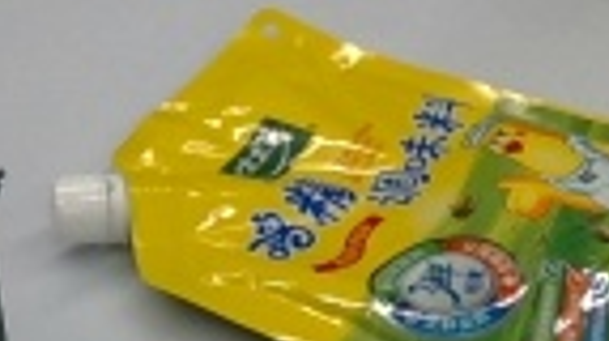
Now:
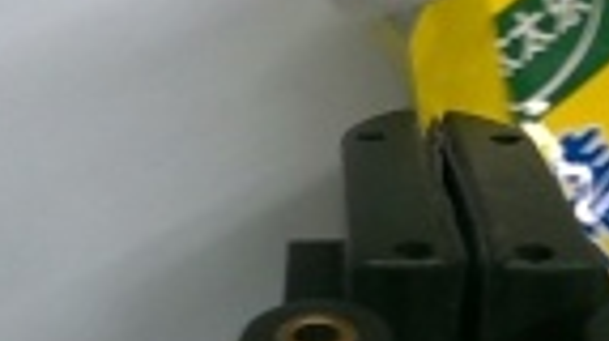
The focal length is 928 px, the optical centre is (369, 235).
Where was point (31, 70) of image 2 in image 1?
[110, 172]
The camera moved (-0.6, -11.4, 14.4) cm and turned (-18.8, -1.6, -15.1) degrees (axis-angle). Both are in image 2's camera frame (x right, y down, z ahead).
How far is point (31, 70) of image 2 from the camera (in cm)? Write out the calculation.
In image 1: (110, 172)
Lens distortion: small
Corrected for the turn = (110, 172) rotated by (18.8, 1.6, 15.1) degrees = (185, -218)
Shift in y = -218 − 70 = -288 px
Pixels from centre = -218 − 235 = -453 px
Depth = (focal length × move down − pixels from centre × move ahead) ÷ shift = (928 × (-11.4) − (-453) × 14.4) ÷ (-288) = (-10579.2 − (-6523.2)) ÷ (-288) = -4056 ÷ (-288) = 14.1 cm
